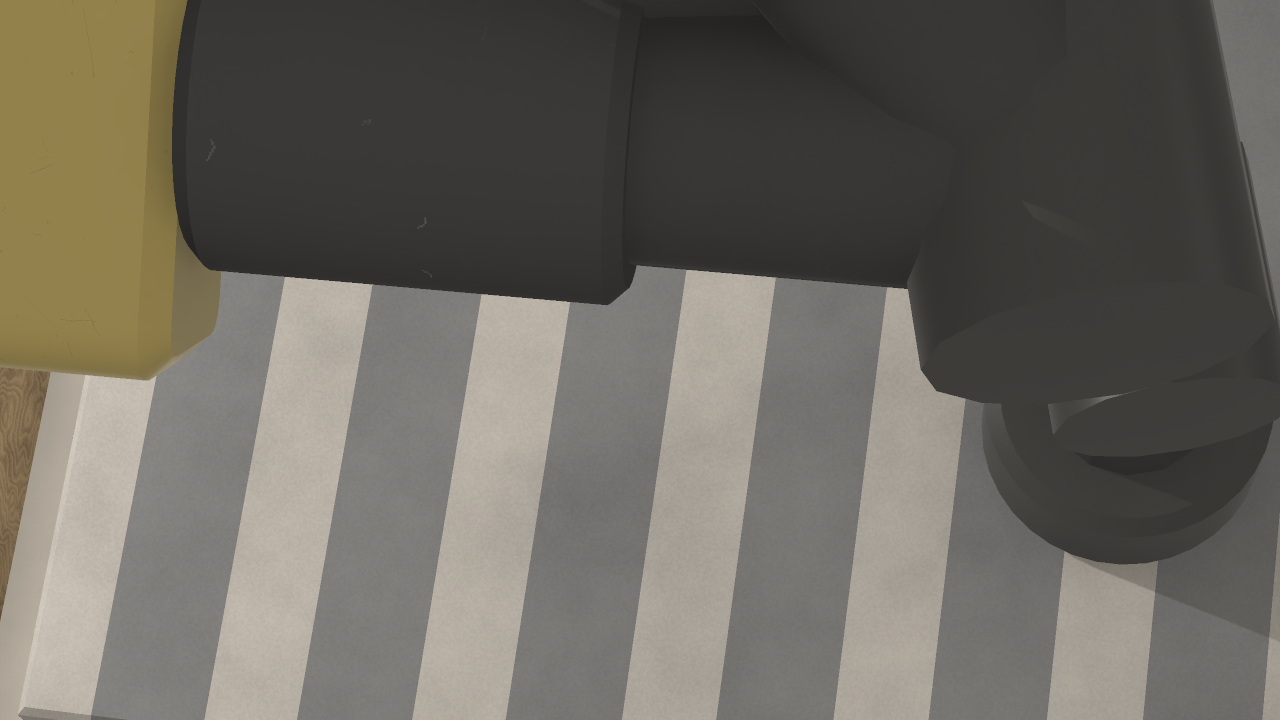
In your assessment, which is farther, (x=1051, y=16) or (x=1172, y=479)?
(x=1172, y=479)

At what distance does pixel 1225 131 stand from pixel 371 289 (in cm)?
43.3

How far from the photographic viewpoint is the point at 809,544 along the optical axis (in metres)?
0.90

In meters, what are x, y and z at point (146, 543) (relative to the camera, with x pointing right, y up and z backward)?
(-0.134, -0.050, -0.916)

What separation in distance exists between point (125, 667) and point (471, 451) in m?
0.11

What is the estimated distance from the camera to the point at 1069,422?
0.78 meters

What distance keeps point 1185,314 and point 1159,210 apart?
0.02m

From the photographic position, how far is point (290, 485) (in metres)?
0.92

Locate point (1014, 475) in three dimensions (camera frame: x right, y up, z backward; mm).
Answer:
(97, -30, -872)

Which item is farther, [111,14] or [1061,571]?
[1061,571]

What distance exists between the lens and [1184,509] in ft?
2.83

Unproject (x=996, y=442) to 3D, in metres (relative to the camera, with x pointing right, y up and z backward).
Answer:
(0.093, -0.021, -0.875)

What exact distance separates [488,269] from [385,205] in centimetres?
2.0

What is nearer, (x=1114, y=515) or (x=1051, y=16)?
(x=1051, y=16)

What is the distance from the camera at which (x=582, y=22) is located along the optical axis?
20.94 inches

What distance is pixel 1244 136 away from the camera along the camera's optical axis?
93.1cm

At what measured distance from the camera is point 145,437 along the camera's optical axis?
36.43 inches

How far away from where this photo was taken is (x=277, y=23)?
1.751 ft

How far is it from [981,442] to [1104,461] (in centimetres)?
5.4

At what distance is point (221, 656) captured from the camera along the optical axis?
2.966ft

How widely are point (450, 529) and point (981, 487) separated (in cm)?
14.4
